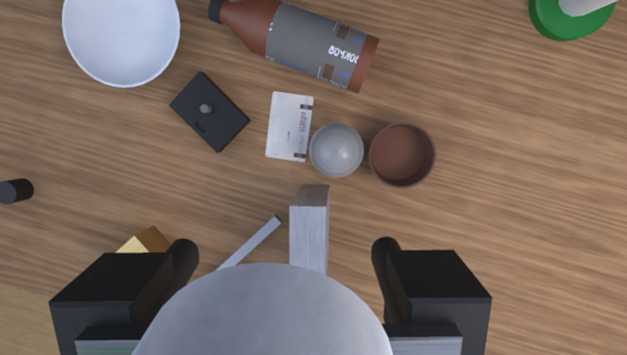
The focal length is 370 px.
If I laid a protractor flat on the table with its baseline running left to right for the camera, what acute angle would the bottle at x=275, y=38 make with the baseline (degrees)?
About 21°.
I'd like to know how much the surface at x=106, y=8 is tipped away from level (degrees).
About 26°.
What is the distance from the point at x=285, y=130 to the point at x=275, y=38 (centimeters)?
About 12.1 centimeters.
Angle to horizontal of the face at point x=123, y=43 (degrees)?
About 0°.
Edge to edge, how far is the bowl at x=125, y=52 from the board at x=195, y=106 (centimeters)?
About 3.1 centimeters.
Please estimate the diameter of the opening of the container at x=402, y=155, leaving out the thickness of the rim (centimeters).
About 7.5 centimeters.
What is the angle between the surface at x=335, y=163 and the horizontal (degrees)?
About 23°.
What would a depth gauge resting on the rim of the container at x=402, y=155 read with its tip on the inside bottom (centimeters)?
About 3.6 centimeters.
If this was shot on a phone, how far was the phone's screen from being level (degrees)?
About 9°.
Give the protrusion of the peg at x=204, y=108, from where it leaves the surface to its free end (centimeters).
About 1.2 centimeters.
